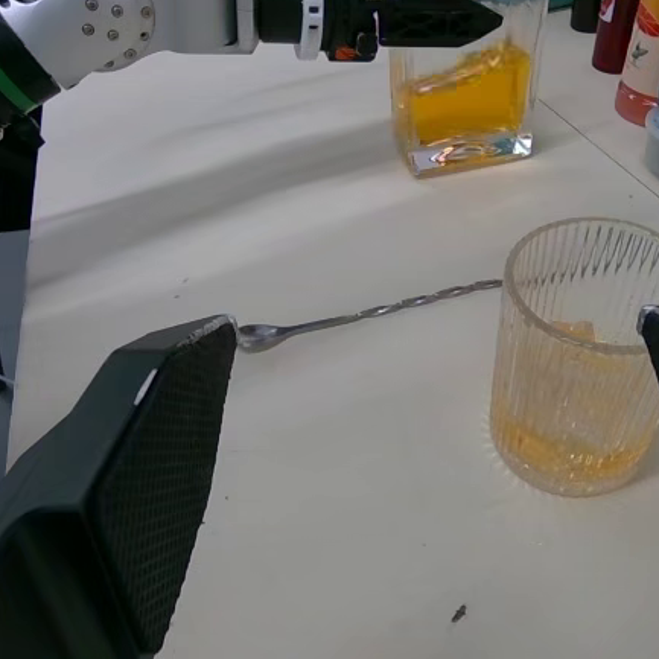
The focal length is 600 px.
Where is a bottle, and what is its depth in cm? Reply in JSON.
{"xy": [463, 99], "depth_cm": 38.1}
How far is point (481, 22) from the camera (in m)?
0.34
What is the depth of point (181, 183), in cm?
41.7
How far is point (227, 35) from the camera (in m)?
0.32
